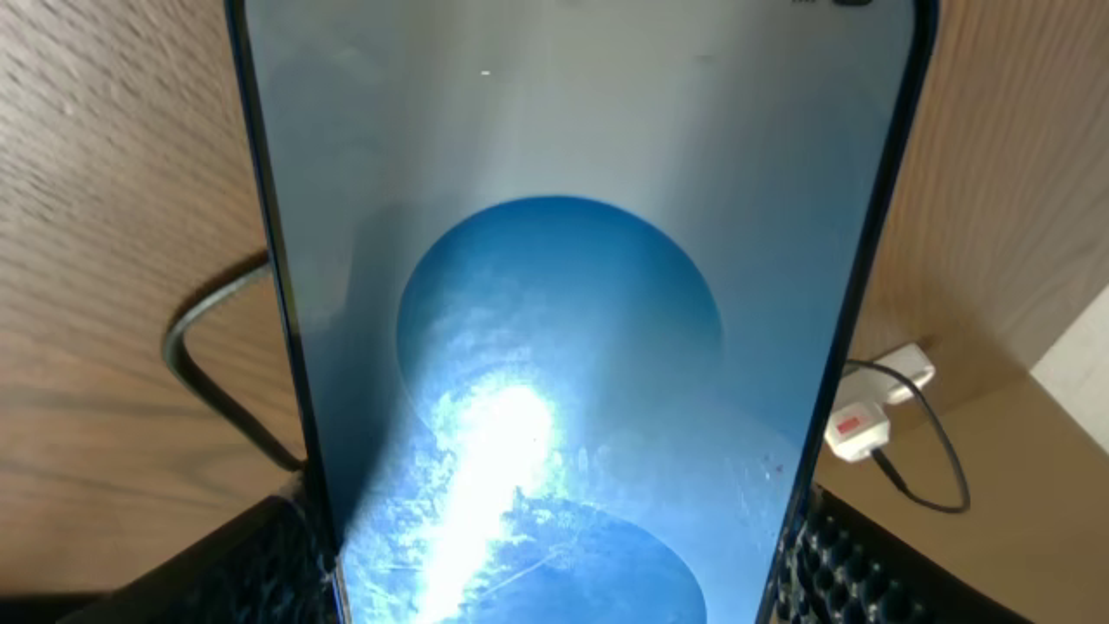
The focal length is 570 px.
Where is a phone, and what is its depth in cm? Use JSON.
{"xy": [576, 179], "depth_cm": 6.9}
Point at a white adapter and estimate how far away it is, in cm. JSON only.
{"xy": [856, 432], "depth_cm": 44.7}
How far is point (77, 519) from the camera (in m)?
0.26
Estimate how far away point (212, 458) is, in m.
0.25
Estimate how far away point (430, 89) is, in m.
0.07
